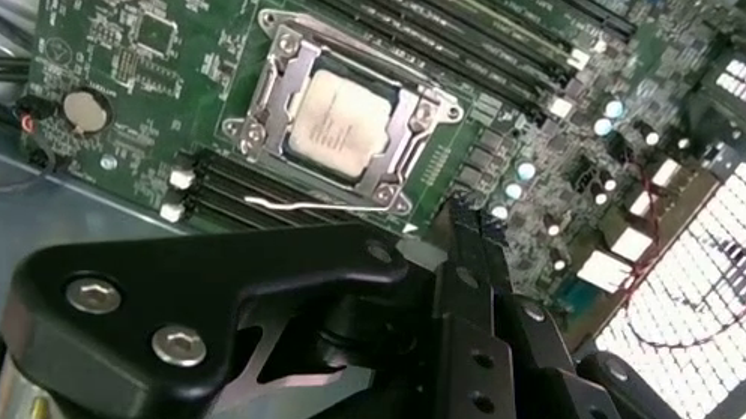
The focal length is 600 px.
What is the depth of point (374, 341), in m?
0.110
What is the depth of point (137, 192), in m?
0.314
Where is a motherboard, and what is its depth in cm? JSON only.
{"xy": [240, 75], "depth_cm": 28.0}
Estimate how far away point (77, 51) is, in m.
0.277
